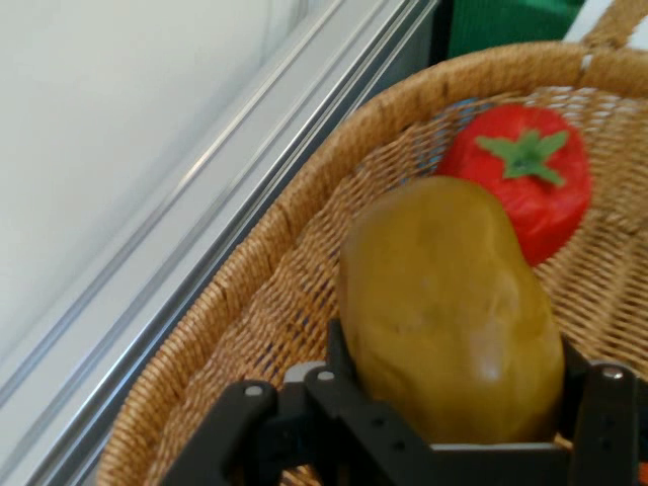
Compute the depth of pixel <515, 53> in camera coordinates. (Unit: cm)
29.4 centimeters

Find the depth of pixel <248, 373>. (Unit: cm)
27.7 centimeters

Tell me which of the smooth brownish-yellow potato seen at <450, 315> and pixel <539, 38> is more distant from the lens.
pixel <539, 38>

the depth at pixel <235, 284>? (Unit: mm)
249 millimeters

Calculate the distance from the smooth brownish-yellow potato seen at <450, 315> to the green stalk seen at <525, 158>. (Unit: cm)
14.9 centimeters

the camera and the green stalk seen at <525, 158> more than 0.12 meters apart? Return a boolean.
true

